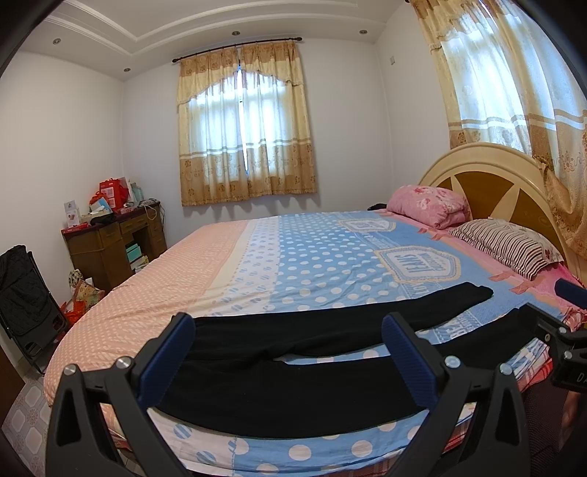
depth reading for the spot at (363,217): 147 centimetres
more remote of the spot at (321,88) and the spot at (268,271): The spot at (321,88)
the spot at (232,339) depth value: 44 centimetres
